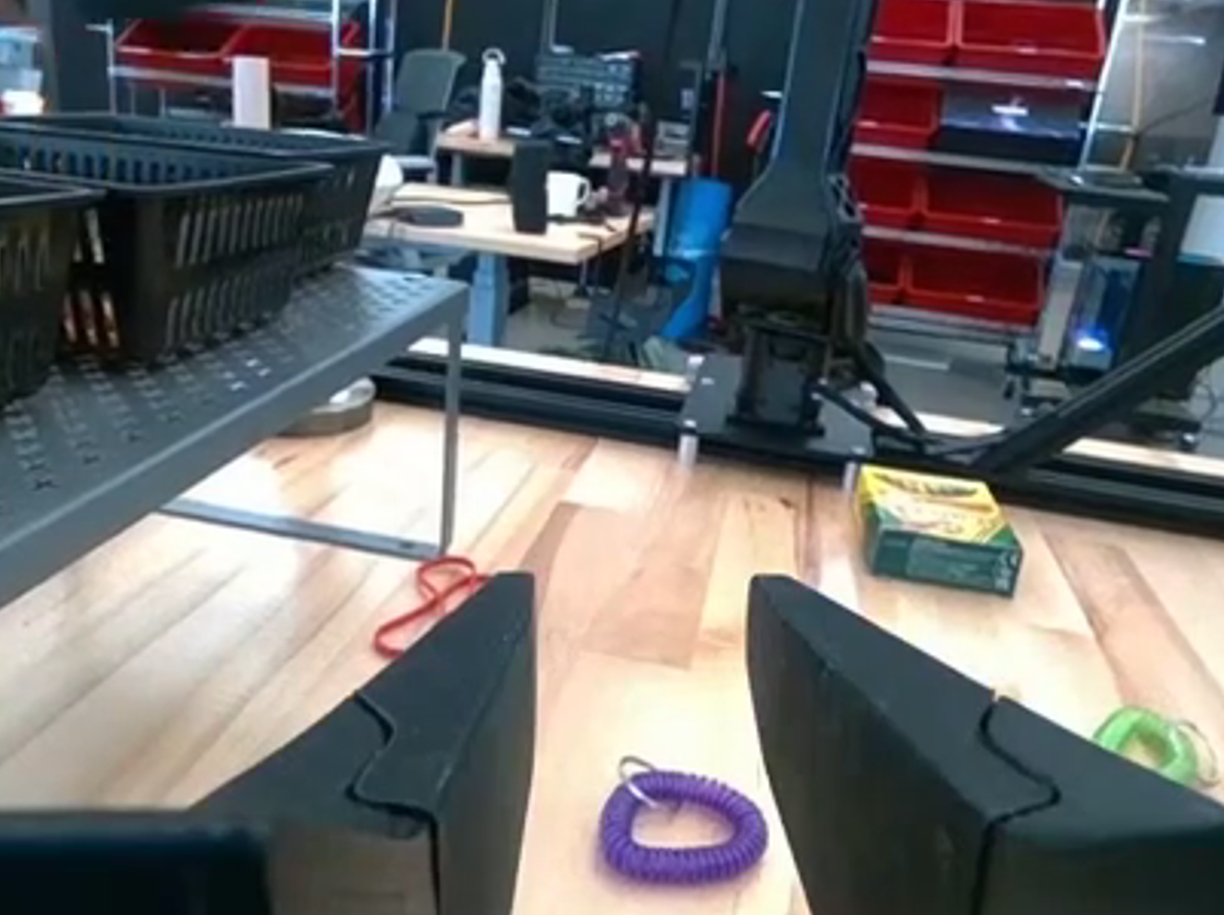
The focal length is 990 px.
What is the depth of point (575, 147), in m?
2.235
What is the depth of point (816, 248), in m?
0.589
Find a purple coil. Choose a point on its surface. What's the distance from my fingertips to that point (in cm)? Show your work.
Where the fingertips would meet: pixel (649, 627), depth ~ 11.0 cm
Purple coil: pixel (694, 861), depth ~ 30.3 cm
Forward = object depth - fingertip depth = 30.3 - 11.0 = 19.3 cm
Right of the fingertips ~ 3.2 cm
Down from the fingertips ~ 10.6 cm
Straight-line distance = sqrt(forward**2 + right**2 + down**2) = sqrt(19.3**2 + 3.2**2 + 10.6**2) = 22.3 cm
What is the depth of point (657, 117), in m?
3.580
